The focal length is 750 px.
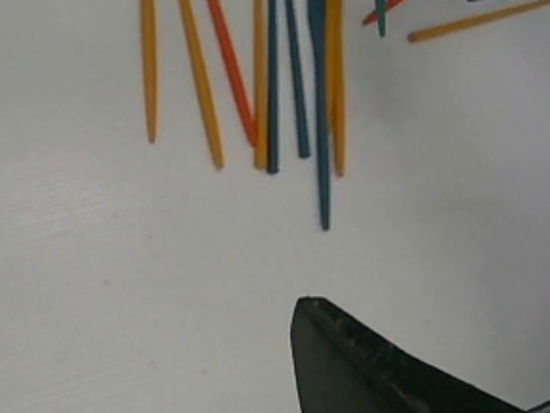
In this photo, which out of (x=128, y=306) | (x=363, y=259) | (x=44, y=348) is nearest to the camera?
(x=44, y=348)

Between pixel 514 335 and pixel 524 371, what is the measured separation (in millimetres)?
30

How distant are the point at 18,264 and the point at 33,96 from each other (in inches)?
3.71

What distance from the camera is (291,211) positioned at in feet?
1.643

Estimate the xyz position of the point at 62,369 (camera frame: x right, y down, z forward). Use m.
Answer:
(-0.116, 0.089, 0.394)

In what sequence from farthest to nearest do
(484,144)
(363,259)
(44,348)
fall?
(484,144), (363,259), (44,348)

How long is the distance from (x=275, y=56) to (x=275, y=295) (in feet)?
0.517

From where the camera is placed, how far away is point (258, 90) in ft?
1.617

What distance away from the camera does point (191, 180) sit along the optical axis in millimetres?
458

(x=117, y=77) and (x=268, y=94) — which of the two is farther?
(x=268, y=94)

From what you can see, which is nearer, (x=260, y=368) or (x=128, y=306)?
(x=128, y=306)

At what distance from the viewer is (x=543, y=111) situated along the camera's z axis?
0.674 metres

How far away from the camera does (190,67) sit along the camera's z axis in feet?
1.530

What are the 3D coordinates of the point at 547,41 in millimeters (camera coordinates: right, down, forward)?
(231, -142, 689)

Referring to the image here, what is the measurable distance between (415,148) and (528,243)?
14.0 cm

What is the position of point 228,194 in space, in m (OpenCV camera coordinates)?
(-0.030, -0.008, 0.473)

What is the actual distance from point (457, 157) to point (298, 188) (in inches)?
6.24

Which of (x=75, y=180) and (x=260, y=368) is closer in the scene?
(x=75, y=180)

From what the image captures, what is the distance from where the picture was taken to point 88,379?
403mm

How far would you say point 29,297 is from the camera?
15.26 inches

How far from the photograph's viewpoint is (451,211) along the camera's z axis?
1.942 ft

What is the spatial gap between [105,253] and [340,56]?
0.229 metres

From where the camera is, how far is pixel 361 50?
0.556m
